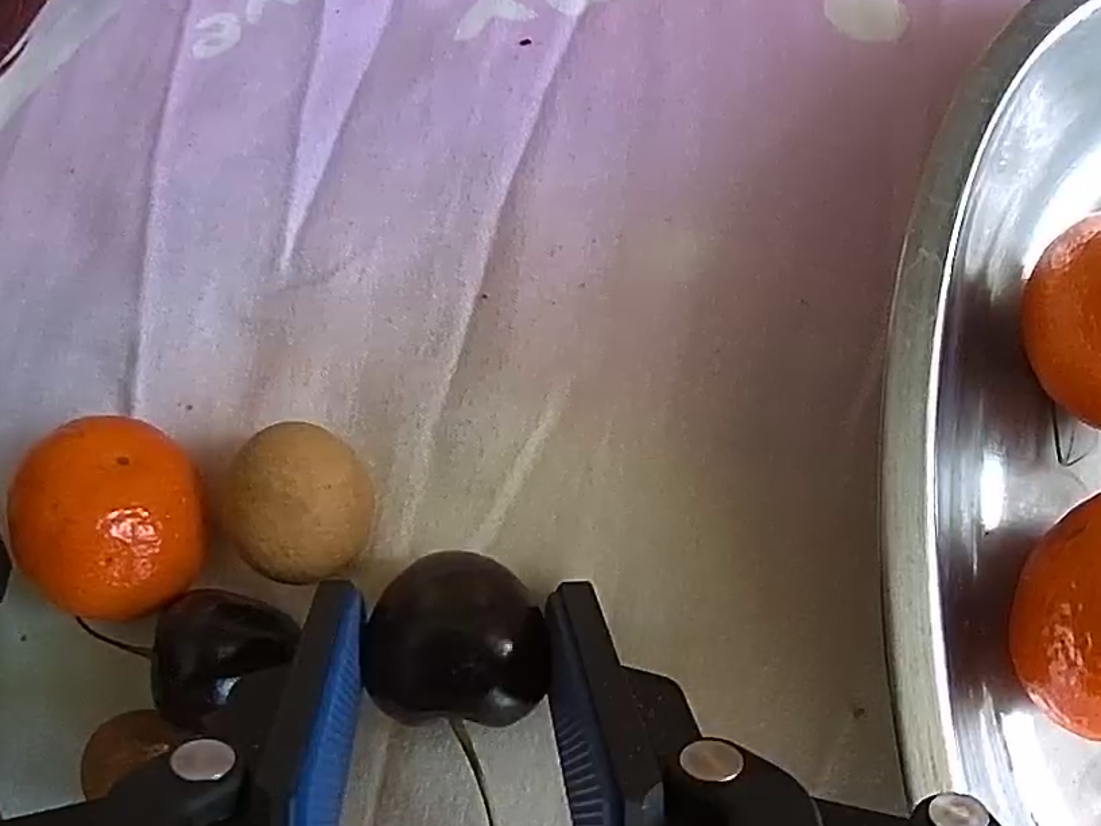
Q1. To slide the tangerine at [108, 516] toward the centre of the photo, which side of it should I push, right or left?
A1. Left

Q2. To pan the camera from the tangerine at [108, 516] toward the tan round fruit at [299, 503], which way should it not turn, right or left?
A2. Left

